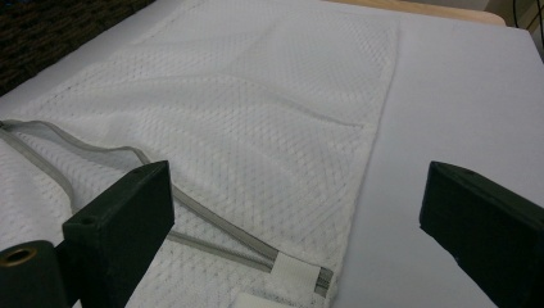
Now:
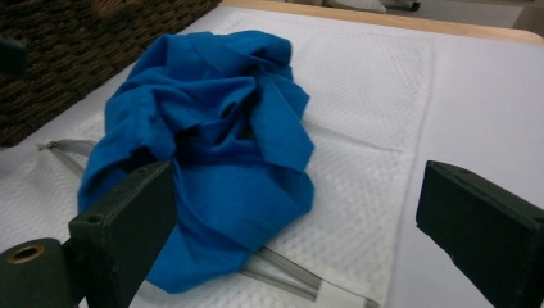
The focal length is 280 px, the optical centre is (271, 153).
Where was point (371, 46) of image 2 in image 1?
[339, 24]
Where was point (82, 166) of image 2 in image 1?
[29, 145]
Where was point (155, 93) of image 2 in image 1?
moved
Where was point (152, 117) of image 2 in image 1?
moved
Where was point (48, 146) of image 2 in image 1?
out of view
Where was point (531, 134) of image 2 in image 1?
[487, 107]
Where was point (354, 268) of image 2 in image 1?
[312, 239]
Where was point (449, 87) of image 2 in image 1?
[413, 64]
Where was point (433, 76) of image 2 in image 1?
[398, 53]
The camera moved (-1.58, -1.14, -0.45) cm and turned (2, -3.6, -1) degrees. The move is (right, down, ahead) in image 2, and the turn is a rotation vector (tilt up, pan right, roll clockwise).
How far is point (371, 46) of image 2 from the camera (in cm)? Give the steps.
In image 1: (339, 24)
Lens distortion: small
Corrected for the turn = (339, 24) rotated by (-2, 3.6, 1) degrees = (359, 35)
Shift in x = 359 - 371 = -12 px
Pixels from centre = 359 - 271 = 88 px
Depth = (focal length × move right - pixels from centre × move ahead) / shift = (280 × (-1.58) - 88 × (-0.45)) / (-12) = (-442.4 - (-39.6)) / (-12) = -402.8 / (-12) = 33.6 cm
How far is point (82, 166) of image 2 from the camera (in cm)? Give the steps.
In image 1: (29, 145)
Lens distortion: small
Corrected for the turn = (29, 145) rotated by (-2, 3.6, 1) degrees = (58, 151)
Shift in x = 58 - 82 = -24 px
Pixels from centre = 58 - 271 = -213 px
Depth = (focal length × move right - pixels from centre × move ahead) / shift = (280 × (-1.58) - (-213) × (-0.45)) / (-24) = (-442.4 - 95.85) / (-24) = -538.25 / (-24) = 22.4 cm
